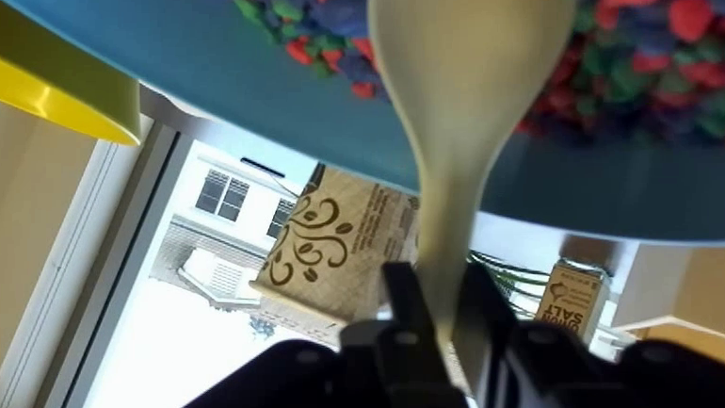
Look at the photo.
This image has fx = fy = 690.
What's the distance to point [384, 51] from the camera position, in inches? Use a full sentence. The z-distance from the camera to point [384, 51] is 5.7 in.
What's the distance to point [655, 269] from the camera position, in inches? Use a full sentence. The z-distance from the camera to point [655, 269] is 13.3 in.
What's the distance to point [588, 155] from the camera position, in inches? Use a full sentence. The z-distance from the camera to point [588, 155] is 6.5 in.
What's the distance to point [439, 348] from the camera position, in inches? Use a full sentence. The z-distance from the camera to point [439, 348] is 4.9 in.
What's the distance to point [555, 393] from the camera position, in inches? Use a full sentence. The z-distance from the camera to point [555, 393] is 4.1 in.
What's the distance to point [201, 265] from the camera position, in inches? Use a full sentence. The z-distance from the camera to point [201, 265] is 77.2 in.
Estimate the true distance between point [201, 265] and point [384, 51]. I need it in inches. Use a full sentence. The distance from point [201, 265] to point [384, 51] is 74.3 in.
